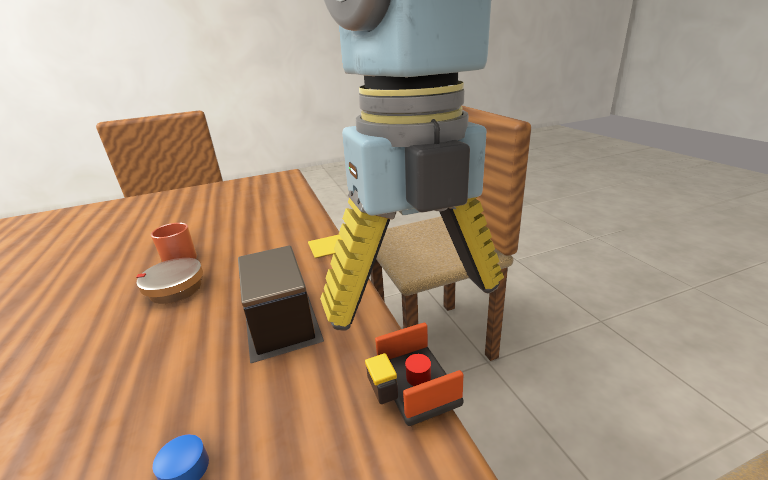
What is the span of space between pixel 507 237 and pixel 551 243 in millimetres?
1258

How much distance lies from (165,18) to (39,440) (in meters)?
3.689

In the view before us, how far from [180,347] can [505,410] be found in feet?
3.764

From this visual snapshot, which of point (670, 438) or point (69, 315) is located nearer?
point (69, 315)

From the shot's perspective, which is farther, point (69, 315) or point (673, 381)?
point (673, 381)

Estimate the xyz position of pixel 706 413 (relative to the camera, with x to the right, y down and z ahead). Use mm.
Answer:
(1107, 595, 1330)

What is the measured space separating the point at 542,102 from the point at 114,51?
4.566 meters

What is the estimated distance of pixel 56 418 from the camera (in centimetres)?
56.2

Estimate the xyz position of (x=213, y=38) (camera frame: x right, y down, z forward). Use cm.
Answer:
(-149.8, -177.1, 340.6)

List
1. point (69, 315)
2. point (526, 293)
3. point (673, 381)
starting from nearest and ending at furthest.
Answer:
point (69, 315) < point (673, 381) < point (526, 293)

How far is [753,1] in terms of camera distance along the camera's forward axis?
148.65 inches

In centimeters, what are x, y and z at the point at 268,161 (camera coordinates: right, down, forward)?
(-119.6, -81.3, 401.6)

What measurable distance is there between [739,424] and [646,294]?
724 millimetres

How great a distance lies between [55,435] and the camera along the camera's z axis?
1.760 ft

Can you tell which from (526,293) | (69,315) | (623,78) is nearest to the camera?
(69,315)

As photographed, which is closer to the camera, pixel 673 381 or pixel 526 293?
pixel 673 381

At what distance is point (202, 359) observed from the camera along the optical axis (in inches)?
25.52

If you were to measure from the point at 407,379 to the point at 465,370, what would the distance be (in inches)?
43.31

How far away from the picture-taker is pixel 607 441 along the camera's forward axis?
126.5 cm

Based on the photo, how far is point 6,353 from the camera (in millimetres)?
693

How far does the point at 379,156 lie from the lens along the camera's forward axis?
0.717 ft

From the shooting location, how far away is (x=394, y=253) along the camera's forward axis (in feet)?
4.706

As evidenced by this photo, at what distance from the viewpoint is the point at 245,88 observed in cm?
365.8
